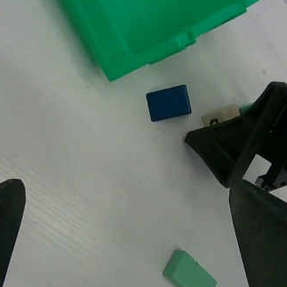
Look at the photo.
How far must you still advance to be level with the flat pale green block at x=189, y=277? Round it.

roughly 5 centimeters

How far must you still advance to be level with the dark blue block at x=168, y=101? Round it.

roughly 18 centimeters

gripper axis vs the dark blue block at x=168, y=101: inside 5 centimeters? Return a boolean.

false

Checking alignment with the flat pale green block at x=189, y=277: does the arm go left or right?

right

